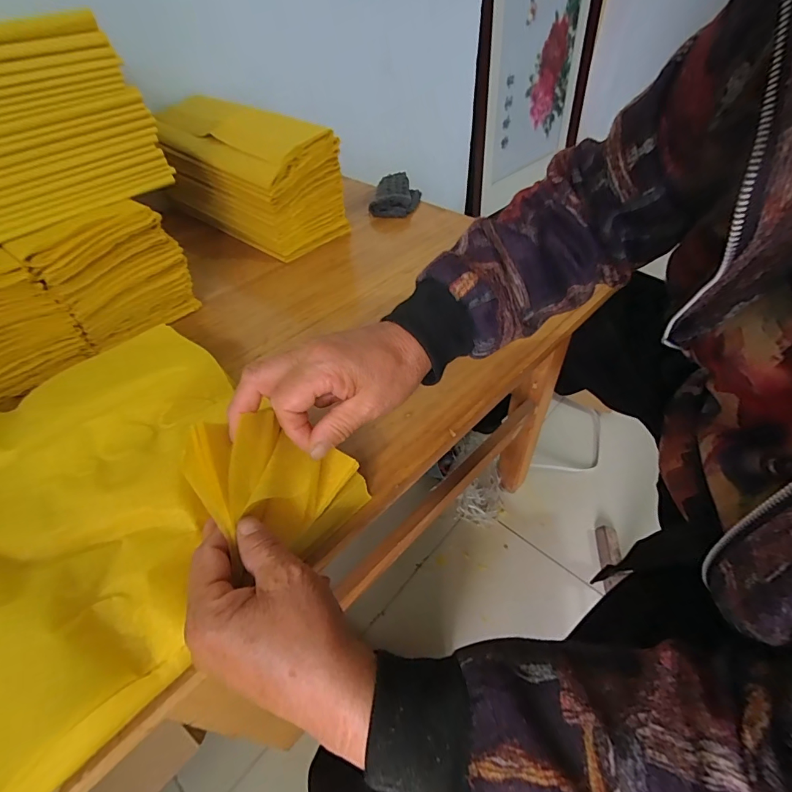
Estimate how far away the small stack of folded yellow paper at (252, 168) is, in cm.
61.8
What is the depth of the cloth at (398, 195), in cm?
68.7
